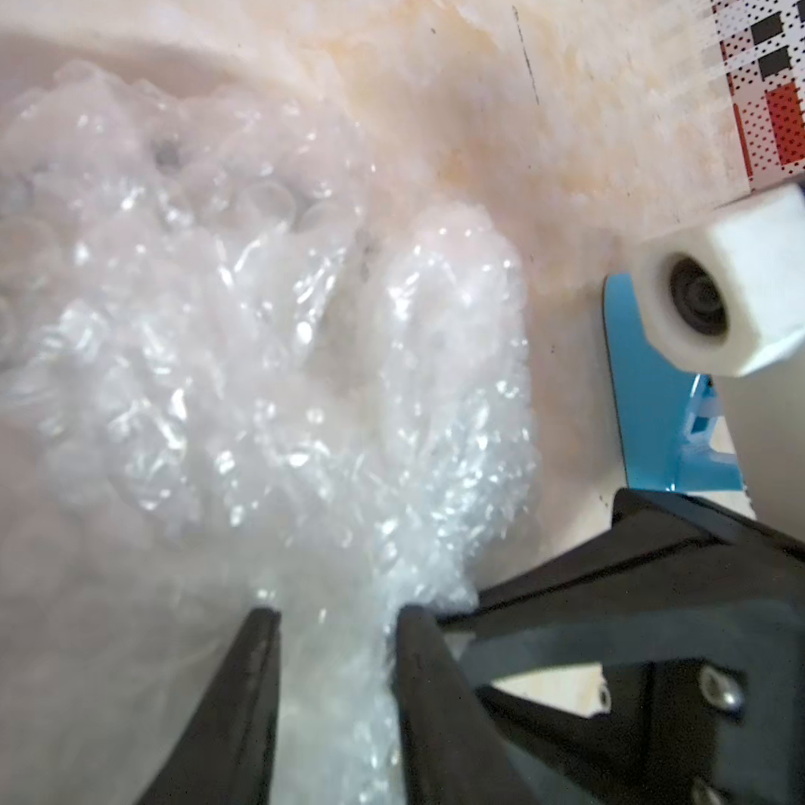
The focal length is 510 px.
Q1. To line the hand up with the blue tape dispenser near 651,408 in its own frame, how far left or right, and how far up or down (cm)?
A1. 14.9 centimeters to the right, 4.1 centimeters down

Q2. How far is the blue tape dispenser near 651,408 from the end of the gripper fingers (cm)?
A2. 20.4 centimeters

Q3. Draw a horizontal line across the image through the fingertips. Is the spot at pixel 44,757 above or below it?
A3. below

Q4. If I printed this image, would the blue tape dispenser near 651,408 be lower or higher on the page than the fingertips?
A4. higher

